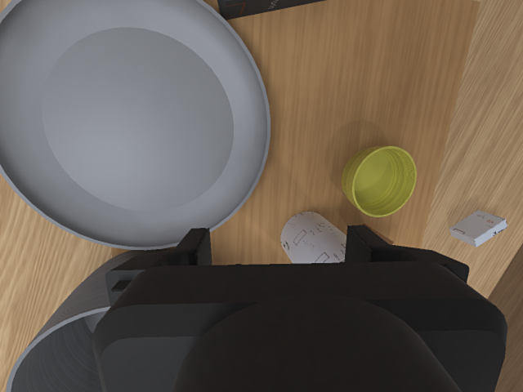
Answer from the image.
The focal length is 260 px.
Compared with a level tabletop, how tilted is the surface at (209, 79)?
0 degrees

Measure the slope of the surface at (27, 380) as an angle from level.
89 degrees

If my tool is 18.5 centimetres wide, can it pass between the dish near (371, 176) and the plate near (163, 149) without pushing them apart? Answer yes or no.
No

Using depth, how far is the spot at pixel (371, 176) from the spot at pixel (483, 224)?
19.0 centimetres

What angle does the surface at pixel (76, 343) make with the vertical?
7 degrees

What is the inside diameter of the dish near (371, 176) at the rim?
8.0 centimetres

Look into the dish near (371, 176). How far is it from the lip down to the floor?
3.3 centimetres

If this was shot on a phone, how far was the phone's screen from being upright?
69 degrees

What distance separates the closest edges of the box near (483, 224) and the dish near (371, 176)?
13.2 centimetres

